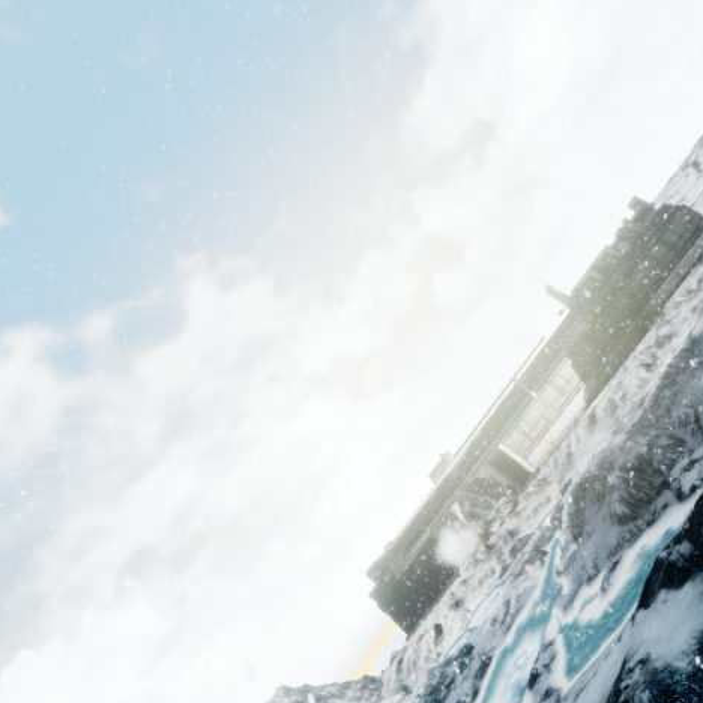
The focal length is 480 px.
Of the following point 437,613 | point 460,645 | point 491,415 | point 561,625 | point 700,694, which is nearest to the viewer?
point 700,694

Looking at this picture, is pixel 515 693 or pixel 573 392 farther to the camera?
pixel 573 392

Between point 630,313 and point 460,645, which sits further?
point 630,313

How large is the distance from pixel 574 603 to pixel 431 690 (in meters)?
7.83

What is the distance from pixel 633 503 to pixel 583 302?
70.7 feet

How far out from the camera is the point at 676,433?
13.0 meters

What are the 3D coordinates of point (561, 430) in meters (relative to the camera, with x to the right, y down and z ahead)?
(13.34, 5.02, 29.32)

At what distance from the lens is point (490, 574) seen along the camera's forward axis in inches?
989

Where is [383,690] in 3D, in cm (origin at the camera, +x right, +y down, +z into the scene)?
(206, 1994, 2785)

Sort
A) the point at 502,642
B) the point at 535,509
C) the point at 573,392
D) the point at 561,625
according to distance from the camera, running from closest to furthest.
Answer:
the point at 561,625 < the point at 502,642 < the point at 535,509 < the point at 573,392

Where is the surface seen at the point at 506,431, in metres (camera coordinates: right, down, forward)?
(10.39, 5.34, 30.85)

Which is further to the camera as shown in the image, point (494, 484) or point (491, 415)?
point (494, 484)

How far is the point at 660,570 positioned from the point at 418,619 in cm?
2689

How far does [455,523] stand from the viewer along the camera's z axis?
3119cm

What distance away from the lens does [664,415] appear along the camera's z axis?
45.1 feet

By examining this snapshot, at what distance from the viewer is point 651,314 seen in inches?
1096

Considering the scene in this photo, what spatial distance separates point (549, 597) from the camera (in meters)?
15.8

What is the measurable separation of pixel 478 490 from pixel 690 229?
2322 cm

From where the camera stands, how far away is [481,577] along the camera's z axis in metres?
25.6

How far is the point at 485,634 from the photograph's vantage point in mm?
18813

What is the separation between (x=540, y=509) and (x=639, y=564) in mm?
14126

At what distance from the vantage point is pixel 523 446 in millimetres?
30072

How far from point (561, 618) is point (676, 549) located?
625 centimetres
